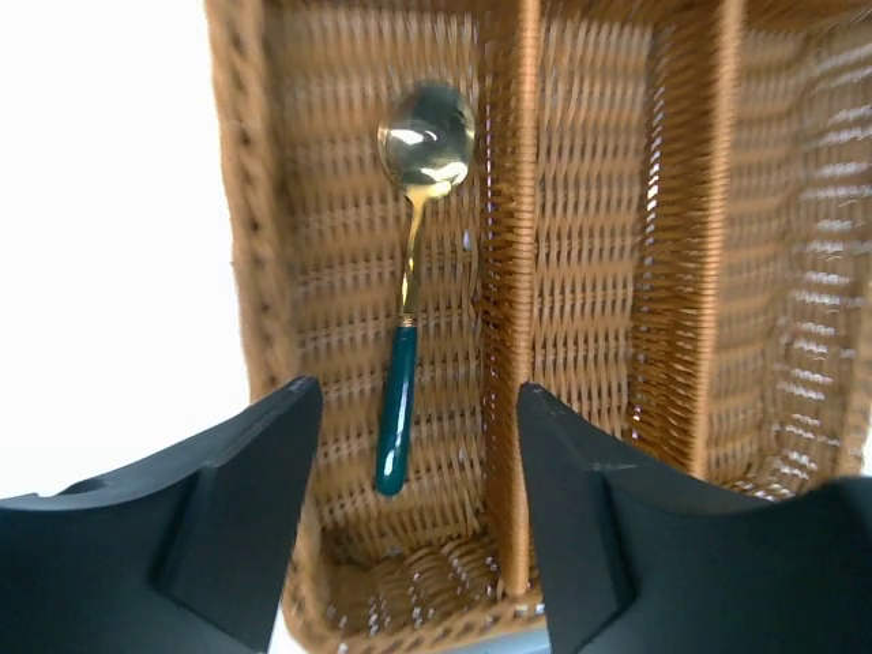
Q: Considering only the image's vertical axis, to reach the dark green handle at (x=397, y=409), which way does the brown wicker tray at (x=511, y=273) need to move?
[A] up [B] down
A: [B]
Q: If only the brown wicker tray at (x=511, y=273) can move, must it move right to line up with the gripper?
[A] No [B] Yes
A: [A]
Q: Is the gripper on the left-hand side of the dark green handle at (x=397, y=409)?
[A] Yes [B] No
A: [B]
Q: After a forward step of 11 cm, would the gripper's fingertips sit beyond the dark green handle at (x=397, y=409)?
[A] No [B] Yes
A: [B]
